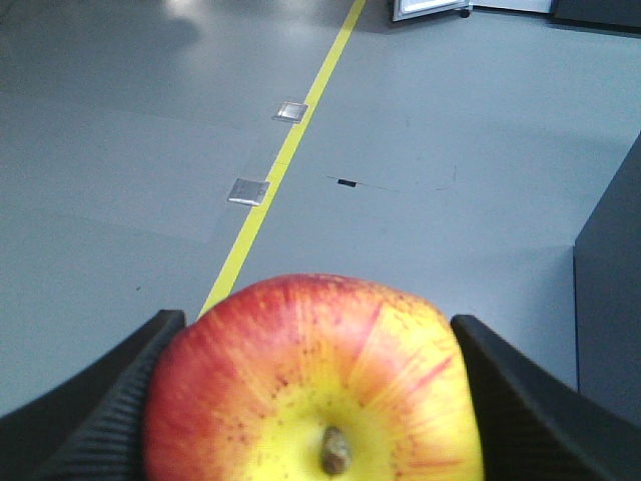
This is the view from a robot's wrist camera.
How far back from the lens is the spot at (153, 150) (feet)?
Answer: About 6.0 ft.
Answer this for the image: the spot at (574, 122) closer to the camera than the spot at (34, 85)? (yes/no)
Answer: Yes.
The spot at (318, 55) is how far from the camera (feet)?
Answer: About 7.2 ft.
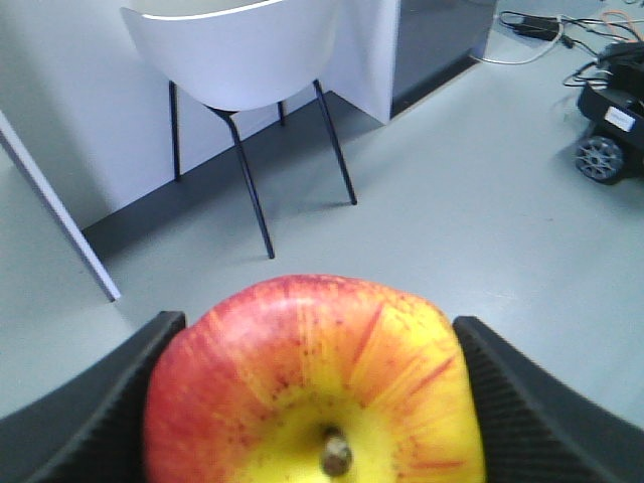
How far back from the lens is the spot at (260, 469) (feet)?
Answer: About 0.3 ft.
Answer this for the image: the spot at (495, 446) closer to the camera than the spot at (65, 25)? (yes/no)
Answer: Yes.
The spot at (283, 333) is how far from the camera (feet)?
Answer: About 0.3 ft.
